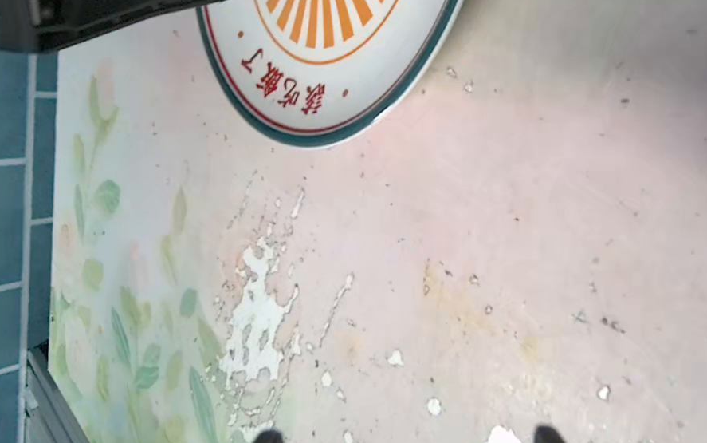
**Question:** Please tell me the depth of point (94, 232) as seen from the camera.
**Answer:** 45.6 cm

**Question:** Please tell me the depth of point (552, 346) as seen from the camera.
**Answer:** 17.7 cm

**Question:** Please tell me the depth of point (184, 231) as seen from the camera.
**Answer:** 34.7 cm

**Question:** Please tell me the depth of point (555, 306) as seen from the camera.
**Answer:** 17.4 cm

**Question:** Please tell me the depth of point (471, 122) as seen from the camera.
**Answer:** 18.5 cm

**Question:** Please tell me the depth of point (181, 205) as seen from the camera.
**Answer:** 34.6 cm

